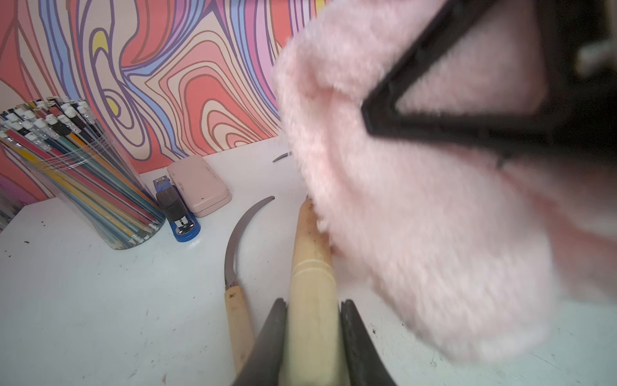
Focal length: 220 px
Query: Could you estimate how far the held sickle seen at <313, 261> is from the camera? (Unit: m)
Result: approx. 0.106 m
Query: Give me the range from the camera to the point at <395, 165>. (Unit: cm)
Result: approx. 9.2 cm
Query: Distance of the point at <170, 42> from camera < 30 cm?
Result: no
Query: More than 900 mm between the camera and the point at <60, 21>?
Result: no
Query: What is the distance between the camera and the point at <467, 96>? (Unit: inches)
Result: approx. 3.0 in
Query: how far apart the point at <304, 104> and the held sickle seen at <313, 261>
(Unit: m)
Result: approx. 0.072 m
